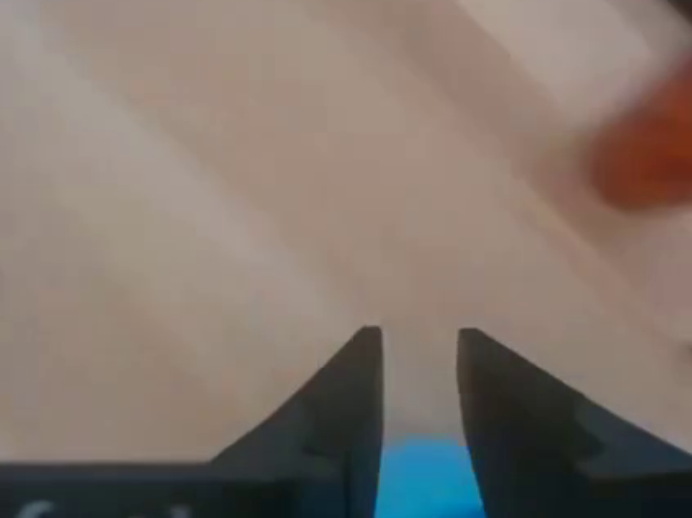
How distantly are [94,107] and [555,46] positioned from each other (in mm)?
244

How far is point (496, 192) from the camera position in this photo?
0.810ft

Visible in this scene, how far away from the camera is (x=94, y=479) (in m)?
0.036

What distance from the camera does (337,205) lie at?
0.785 ft

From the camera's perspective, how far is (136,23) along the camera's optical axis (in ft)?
0.790

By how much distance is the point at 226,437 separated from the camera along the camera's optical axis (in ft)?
0.751

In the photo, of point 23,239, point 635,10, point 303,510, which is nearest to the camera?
point 303,510

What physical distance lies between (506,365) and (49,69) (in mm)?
237

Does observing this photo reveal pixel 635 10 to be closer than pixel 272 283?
No

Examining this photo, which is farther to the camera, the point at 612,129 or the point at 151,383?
the point at 612,129

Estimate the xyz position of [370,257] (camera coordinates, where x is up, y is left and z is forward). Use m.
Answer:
(0.001, -0.011, 0.239)

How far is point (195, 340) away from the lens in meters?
0.229

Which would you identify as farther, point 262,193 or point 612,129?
point 612,129

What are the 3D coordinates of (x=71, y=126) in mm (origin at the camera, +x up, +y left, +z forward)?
(57, 117, 234)

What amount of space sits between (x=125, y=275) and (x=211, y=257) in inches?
1.43

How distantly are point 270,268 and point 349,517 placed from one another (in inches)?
6.95

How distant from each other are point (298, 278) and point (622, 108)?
0.699 ft

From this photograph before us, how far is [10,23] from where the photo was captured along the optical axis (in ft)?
0.778

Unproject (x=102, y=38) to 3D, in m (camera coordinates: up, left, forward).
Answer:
(0.097, 0.106, 0.239)

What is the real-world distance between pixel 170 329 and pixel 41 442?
0.091 meters

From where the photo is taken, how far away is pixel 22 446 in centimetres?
25.2

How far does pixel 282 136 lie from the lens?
0.240m

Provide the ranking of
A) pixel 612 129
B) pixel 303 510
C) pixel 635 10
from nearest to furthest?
pixel 303 510 → pixel 612 129 → pixel 635 10
